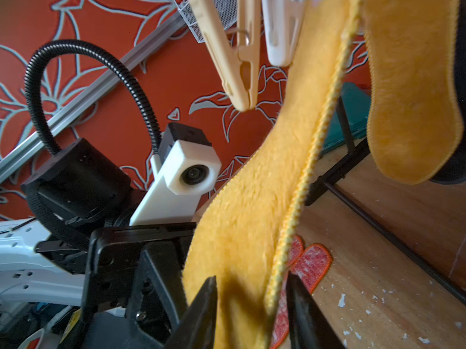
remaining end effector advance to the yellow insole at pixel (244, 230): 1.1 cm
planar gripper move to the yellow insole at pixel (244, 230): 0.4 cm to the left, 2.2 cm up
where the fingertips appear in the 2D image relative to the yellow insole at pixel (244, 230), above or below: below
